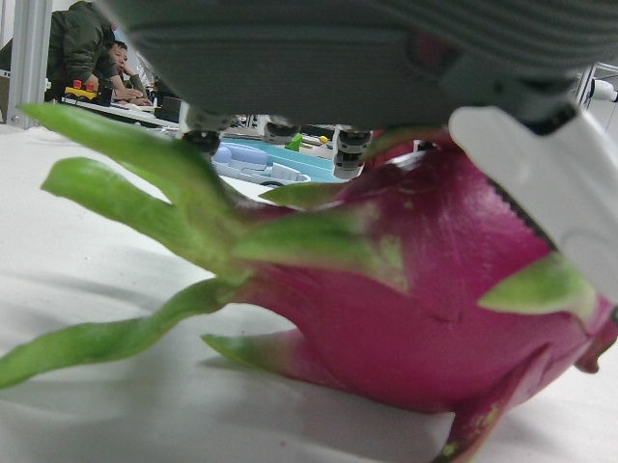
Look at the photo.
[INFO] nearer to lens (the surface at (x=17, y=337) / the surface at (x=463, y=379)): the surface at (x=463, y=379)
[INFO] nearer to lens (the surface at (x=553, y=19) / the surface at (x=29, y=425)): the surface at (x=553, y=19)
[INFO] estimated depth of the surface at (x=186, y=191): 14.7 centimetres
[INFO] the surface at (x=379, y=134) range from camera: 13.6 centimetres
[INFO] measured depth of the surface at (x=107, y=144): 13.8 centimetres
